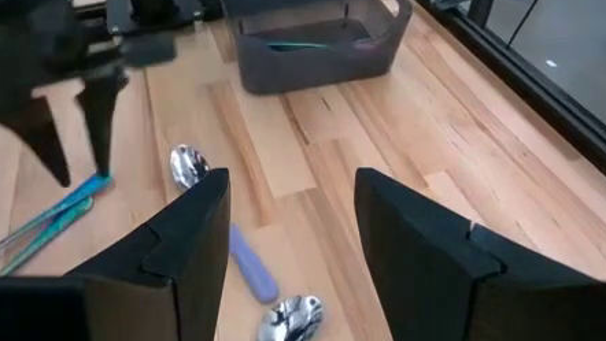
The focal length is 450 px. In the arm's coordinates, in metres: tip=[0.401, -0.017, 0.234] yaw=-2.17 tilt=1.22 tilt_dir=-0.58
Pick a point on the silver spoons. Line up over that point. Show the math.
Silver spoons: at (187, 163)
Where the gripper would land: below the image
Error right in the image: about -0.087 m
Error up in the image: about 0.205 m
Image right, in the arm's axes = (cos(yaw), sin(yaw)) = (cos(-2.17), sin(-2.17)) = (-0.564, -0.826)
Image up, in the arm's axes = (-sin(yaw), cos(yaw)) = (0.826, -0.564)
Move = error right * image right + error up * image up = -0.087 * (-0.564, -0.826) + 0.205 * (0.826, -0.564) = (0.218, -0.044) m
New position = tip + move = (0.401, -0.017) + (0.218, -0.044) = (0.619, -0.061) m
Length of the move = sqrt(0.218^2 + (-0.044)^2) = 0.222 m
Lined up already (within 0.02 m)? 0.222 >= 0.02, so no
